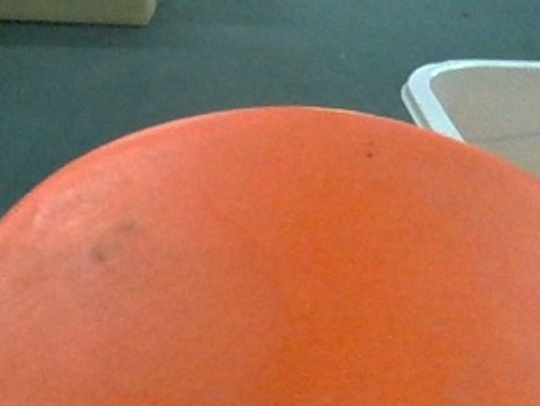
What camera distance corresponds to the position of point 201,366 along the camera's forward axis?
64mm

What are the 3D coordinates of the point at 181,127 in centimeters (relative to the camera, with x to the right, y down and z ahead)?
(-0.8, -0.7, 7.6)

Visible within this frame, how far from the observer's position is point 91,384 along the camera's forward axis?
0.204 feet

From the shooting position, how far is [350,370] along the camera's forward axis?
0.213 ft

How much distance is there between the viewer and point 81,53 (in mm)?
1060

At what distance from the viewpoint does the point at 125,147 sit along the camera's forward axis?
0.248ft

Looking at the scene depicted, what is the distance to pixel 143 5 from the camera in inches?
46.79

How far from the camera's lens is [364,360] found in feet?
0.216

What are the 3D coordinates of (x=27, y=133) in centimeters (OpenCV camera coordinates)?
(-24.4, -7.0, 80.0)

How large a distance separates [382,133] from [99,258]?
0.027 meters

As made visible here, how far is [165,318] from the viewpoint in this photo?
6.6 centimetres

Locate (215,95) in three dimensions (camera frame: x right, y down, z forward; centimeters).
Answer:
(-6.4, -12.1, 93.8)

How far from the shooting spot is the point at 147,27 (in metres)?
1.204
